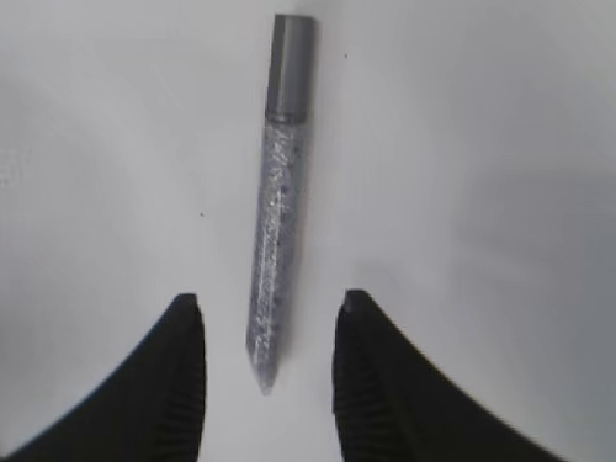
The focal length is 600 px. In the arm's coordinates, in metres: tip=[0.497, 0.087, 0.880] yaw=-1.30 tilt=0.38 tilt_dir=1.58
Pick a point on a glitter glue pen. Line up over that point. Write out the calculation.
Glitter glue pen: pixel (279, 206)
Going straight down, the gripper lands at: (357, 176)
Error right in the picture ~ -0.023 m
Error up in the picture ~ -0.009 m
Picture right, in the arm's axes = (cos(yaw), sin(yaw)) = (cos(-1.30), sin(-1.30)) = (0.267, -0.964)
Picture up, in the arm's axes = (-sin(yaw), cos(yaw)) = (0.964, 0.267)
Move = error right * picture right + error up * picture up = -0.023 * (0.267, -0.964) + (-0.009) * (0.964, 0.267) = (-0.015, 0.020) m
Goal = tip + move = (0.497, 0.087) + (-0.015, 0.020) = (0.482, 0.107) m
Length of the move = sqrt((-0.015)**2 + 0.020**2) = 0.025 m
Lined up before the move (within 0.02 m)? 0.025 >= 0.02, so no
